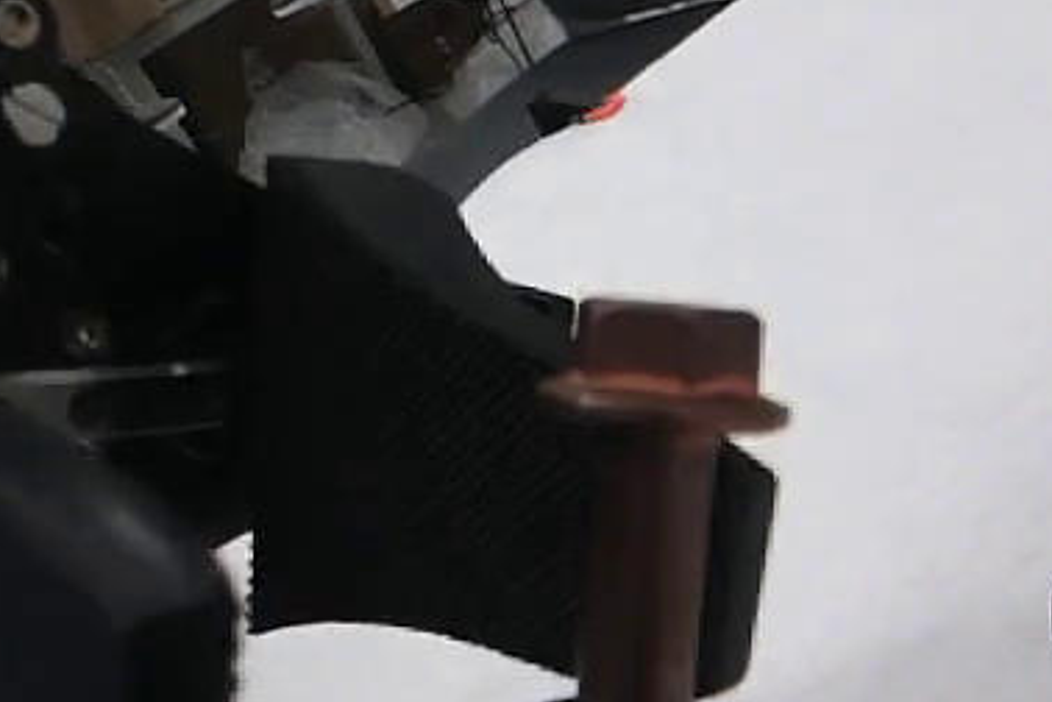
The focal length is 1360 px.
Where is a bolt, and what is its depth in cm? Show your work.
Position in the image: (666, 377)
Endpoints: (655, 304), (695, 694)
Size in the image = √((695 − 655)² + (694 − 304)²) = 392 px
Real size ≈ 3.1 cm
Distance from the camera = focal length × real size / size in the image = 1360 × 3.1 / 392 = 10.8 cm
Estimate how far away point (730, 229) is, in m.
0.521
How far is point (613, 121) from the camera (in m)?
0.663
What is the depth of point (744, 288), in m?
0.480
